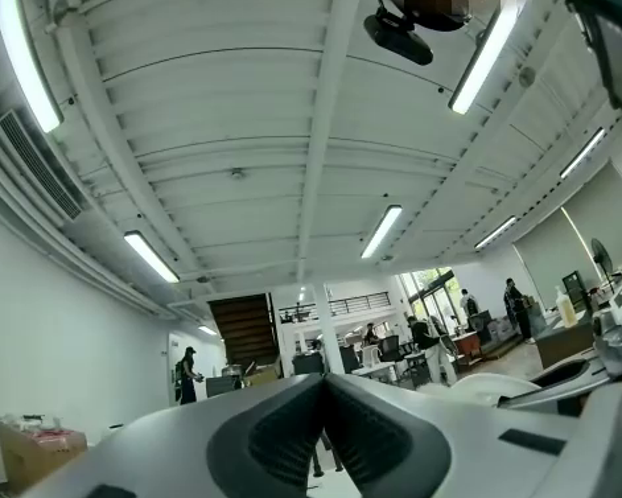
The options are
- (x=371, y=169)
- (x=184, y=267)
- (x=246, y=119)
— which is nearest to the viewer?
(x=246, y=119)

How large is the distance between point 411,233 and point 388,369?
2.563 meters

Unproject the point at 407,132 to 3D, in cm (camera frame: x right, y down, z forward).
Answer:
(95.4, -119.9, 176.8)

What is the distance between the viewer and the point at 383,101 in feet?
4.846

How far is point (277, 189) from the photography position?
215.9 centimetres

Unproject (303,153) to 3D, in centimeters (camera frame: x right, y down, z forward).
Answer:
(-7.9, -91.8, 184.6)

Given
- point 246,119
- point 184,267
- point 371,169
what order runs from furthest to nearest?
point 184,267 → point 371,169 → point 246,119

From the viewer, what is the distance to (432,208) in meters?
2.701

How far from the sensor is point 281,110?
145.6 cm

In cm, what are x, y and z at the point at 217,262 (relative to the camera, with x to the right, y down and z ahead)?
(-153.7, 19.5, 309.4)

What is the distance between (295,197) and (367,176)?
875 mm

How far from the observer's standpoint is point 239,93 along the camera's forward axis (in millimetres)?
1268

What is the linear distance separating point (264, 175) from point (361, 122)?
3.434ft

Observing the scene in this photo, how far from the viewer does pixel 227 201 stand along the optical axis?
84.04 inches

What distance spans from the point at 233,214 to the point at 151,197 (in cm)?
92.3

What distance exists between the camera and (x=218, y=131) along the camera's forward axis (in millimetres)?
1477

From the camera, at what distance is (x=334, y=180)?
2.194 metres

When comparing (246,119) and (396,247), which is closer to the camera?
(246,119)

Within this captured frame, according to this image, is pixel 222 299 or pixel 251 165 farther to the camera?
pixel 222 299

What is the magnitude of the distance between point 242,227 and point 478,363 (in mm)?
5336

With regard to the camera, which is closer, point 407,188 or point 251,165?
point 251,165

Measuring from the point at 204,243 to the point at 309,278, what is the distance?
2.123 metres

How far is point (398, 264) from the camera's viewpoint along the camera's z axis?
14.349 feet
